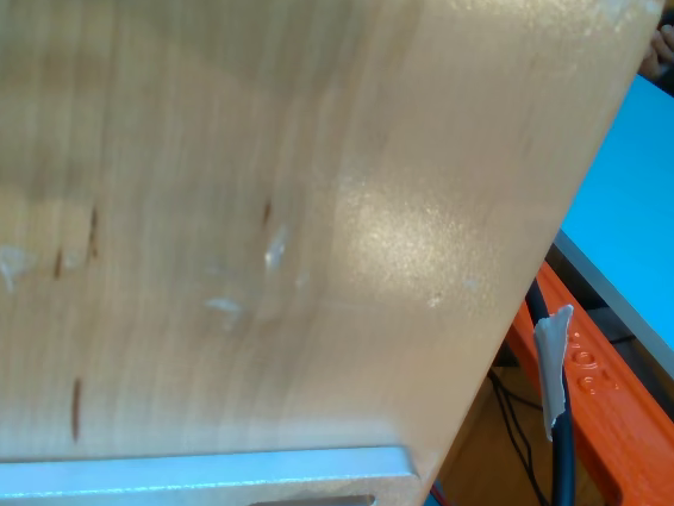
camera-to-spot at [138, 223] distance: 0.11m.
dist the spot at [570, 126] to the spot at [138, 223]: 0.07m.
depth reading for the spot at [19, 241]: 0.11m.
distant one of the spot at [217, 442], the spot at [570, 126]: The spot at [217, 442].
the spot at [299, 361] camera distance: 0.14m.
distance from camera to the spot at [443, 416]: 0.16m.
real distance the spot at [217, 442] to the spot at [443, 416]: 0.05m.
true distance the spot at [299, 361] to the spot at [19, 241]: 0.05m.
